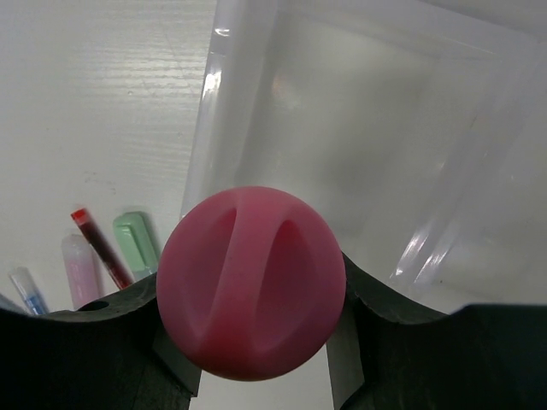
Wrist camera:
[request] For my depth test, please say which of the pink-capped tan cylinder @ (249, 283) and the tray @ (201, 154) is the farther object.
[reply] the tray
